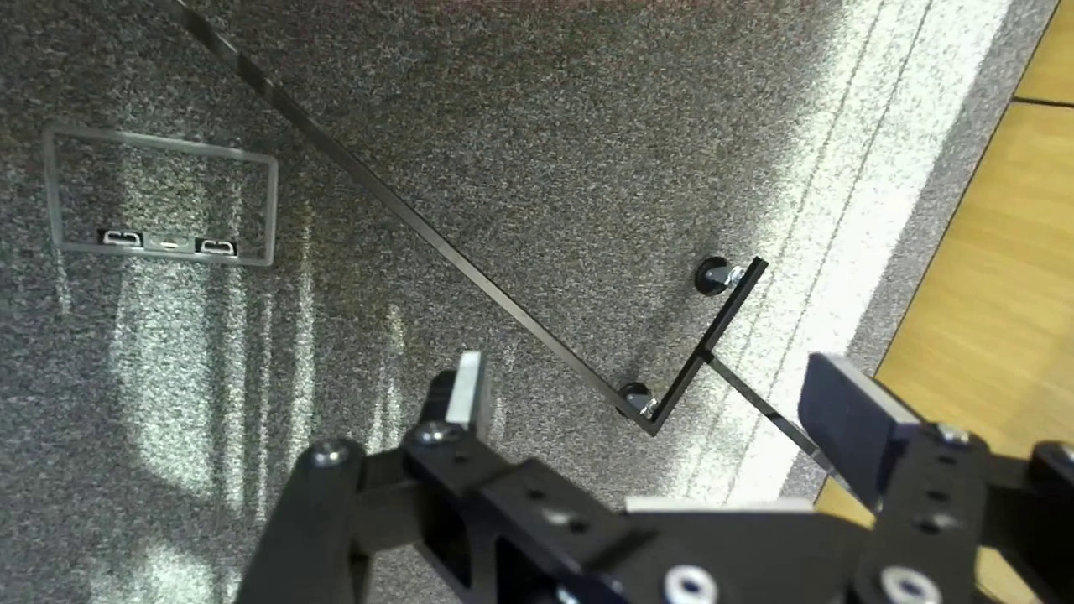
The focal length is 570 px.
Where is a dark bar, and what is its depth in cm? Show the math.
Location: (758, 265)
Opposite edges: (649, 432), (762, 259)
Size in pixels = sqrt((762 - 649)**2 + (432 - 259)**2) = 207 px
Real size ~ 48.3 cm
Depth = focal length * real size / size in pixels = 570 * 48.3 / 207 = 133.0 cm
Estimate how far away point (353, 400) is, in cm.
129.0
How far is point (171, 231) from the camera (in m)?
1.030
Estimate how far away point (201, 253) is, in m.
1.062
